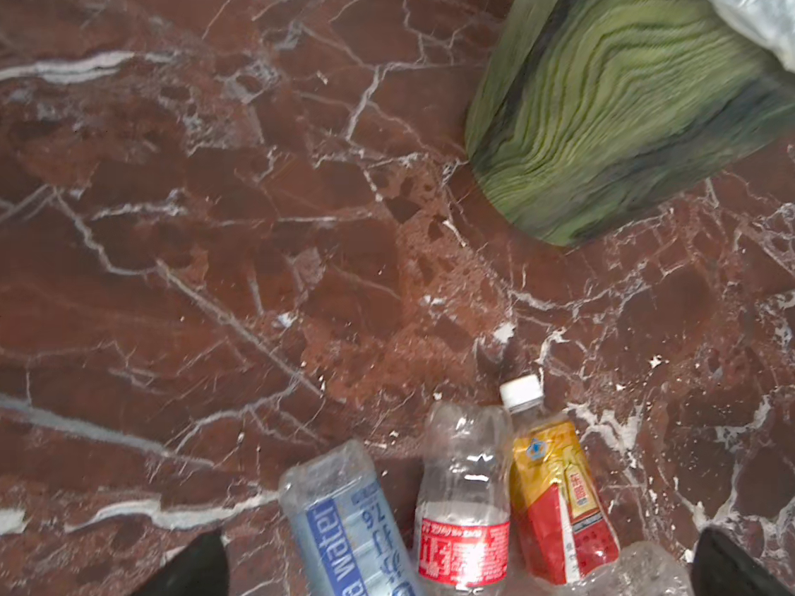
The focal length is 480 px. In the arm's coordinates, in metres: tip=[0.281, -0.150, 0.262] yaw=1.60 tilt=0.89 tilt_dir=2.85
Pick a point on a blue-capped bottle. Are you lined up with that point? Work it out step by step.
Blue-capped bottle: pixel (356, 558)
Going straight down, the gripper lands at: (328, 516)
Gap right in the image ≈ 0.016 m
Gap up in the image ≈ -0.020 m
Image right, in the arm's axes = (cos(yaw), sin(yaw)) = (cos(1.60), sin(1.60)) = (-0.029, 1.000)
Image up, in the arm's axes = (-sin(yaw), cos(yaw)) = (-1.000, -0.029)
Move = gap right × image right + gap up × image up = 0.016 × (-0.029, 1.000) + (-0.020) × (-1.000, -0.029) = (0.020, 0.017) m
Goal = tip + move = (0.281, -0.150) + (0.020, 0.017) = (0.301, -0.133) m
Distance to move = √(0.020² + 0.017²) = 0.026 m
Lined up (within 0.02 m)? 0.026 ≥ 0.02, so no
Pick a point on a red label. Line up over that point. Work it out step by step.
Red label: pixel (464, 554)
Going straight down, the gripper lands at: (328, 516)
Gap right in the image ≈ 0.080 m
Gap up in the image ≈ -0.022 m
Image right, in the arm's axes = (cos(yaw), sin(yaw)) = (cos(1.60), sin(1.60)) = (-0.029, 1.000)
Image up, in the arm's axes = (-sin(yaw), cos(yaw)) = (-1.000, -0.029)
Move = gap right × image right + gap up × image up = 0.080 × (-0.029, 1.000) + (-0.022) × (-1.000, -0.029) = (0.020, 0.081) m
Goal = tip + move = (0.281, -0.150) + (0.020, 0.081) = (0.301, -0.069) m
Distance to move = √(0.020² + 0.081²) = 0.083 m
Lined up before the move (within 0.02 m)? 0.083 ≥ 0.02, so no
